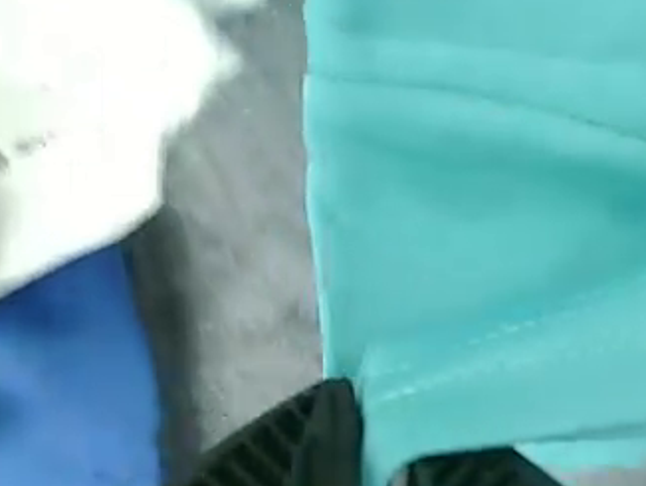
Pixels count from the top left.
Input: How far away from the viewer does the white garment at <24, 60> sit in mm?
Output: In this image, the depth of the white garment at <24, 60> is roughly 149 millimetres.
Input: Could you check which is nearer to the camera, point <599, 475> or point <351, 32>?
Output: Comparing point <599, 475> and point <351, 32>, the smaller distance from the camera belongs to point <351, 32>.
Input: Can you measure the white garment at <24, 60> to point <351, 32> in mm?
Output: The distance of the white garment at <24, 60> from point <351, 32> is about 54 millimetres.
